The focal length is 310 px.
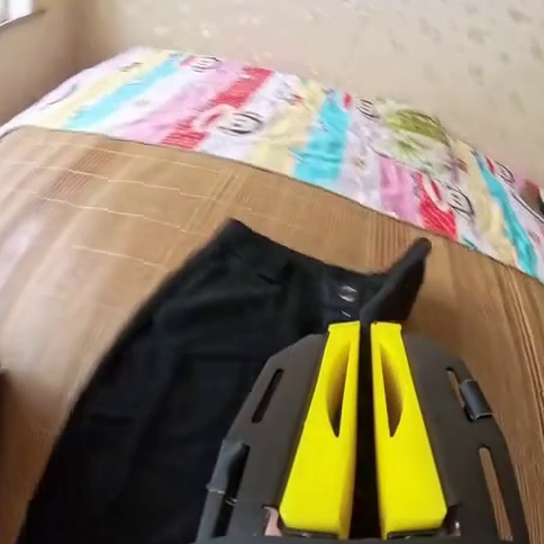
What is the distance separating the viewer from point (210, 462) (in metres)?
0.309

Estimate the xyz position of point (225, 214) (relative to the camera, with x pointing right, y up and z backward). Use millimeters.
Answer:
(-86, 105, -581)

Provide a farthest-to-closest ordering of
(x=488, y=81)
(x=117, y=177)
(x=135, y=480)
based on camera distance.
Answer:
(x=488, y=81) > (x=117, y=177) > (x=135, y=480)

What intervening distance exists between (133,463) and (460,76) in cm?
145.4

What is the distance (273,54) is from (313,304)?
1.159 m

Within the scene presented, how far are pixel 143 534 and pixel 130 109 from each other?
95.5cm

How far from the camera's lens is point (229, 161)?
0.696 m

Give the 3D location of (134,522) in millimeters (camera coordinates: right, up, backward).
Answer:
(-167, -247, -258)

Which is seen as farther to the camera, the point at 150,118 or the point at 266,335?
the point at 150,118

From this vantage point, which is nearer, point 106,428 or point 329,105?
point 106,428

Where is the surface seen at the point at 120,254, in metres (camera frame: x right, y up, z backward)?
(-0.241, 0.034, -0.490)

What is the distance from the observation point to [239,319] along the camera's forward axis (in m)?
0.427

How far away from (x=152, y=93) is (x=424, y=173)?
0.866 meters

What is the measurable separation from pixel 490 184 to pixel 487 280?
58.0cm

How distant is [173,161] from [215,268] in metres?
0.328

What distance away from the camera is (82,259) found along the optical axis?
0.478m

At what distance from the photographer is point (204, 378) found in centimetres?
37.2

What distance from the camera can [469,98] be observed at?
39.55 inches

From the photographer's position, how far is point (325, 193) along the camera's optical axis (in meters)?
0.680

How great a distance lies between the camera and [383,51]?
1014mm

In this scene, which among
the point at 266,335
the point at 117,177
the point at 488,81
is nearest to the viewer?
the point at 266,335

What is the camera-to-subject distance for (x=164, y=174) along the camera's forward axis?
0.636 metres

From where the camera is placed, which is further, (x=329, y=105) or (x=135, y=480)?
(x=329, y=105)
